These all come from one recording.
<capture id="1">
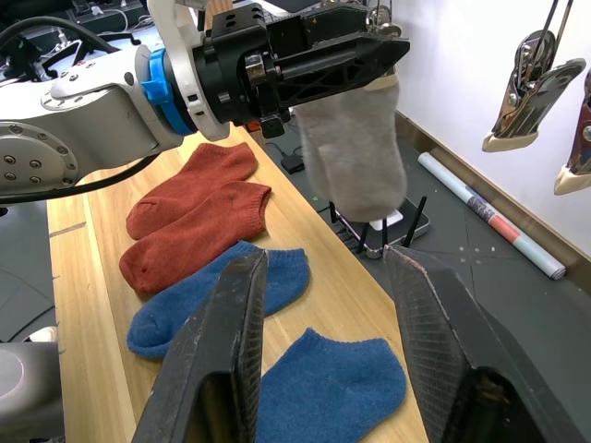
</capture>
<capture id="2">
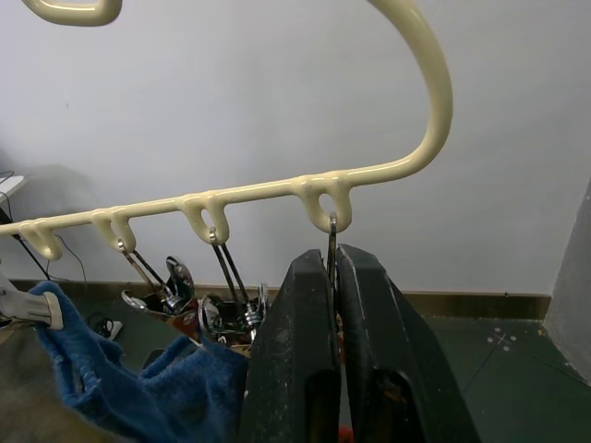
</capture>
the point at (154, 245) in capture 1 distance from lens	374 millimetres
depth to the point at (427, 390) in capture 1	73 millimetres
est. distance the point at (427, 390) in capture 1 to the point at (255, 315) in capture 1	39 millimetres
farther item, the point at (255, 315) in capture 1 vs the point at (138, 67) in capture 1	the point at (138, 67) in capture 1
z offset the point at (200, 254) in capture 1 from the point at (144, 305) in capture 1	48 millimetres
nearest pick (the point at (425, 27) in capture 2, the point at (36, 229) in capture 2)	the point at (425, 27) in capture 2
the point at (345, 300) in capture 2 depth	78 millimetres
